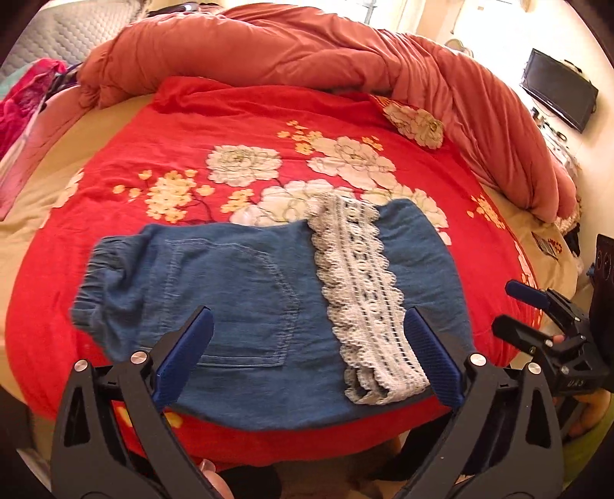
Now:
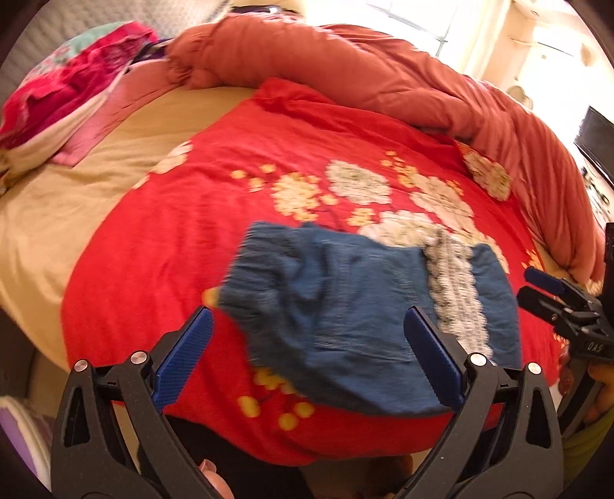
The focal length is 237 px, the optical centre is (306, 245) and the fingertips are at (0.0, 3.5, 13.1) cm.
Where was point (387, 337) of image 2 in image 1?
[230, 340]
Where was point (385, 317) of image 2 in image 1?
[230, 316]
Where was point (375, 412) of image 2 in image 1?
[232, 428]
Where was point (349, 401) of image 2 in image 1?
[194, 416]
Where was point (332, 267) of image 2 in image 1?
[154, 270]
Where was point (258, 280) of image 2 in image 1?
[92, 297]
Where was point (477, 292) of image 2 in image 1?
[387, 261]
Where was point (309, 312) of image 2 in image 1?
[128, 323]
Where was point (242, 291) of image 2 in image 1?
[82, 309]
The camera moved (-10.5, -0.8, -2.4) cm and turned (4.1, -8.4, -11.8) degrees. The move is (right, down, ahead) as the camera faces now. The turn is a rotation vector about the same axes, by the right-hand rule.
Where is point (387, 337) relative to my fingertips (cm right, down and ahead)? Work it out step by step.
Same point in image 1: (230, 340)
Lens distortion: too large to triangulate
Depth: about 16.9 cm
Right of the camera: about 6.4 cm
Down from the camera: about 7.3 cm
From the fingertips = (right, down, depth) - fingertips = (6.4, 7.3, 16.9) - (0.0, 3.5, 13.1) = (6.4, 3.8, 3.8) cm
Between the fingers? no
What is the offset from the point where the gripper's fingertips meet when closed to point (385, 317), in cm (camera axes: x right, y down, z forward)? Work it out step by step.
Same point in image 1: (230, 316)
Lens distortion: too large to triangulate
Depth: about 18.3 cm
Right of the camera: about 6.6 cm
Down from the camera: about 6.0 cm
From the fingertips = (right, down, depth) - fingertips = (6.6, 6.0, 18.3) - (0.0, 3.5, 13.1) = (6.6, 2.5, 5.2) cm
Between the fingers? no
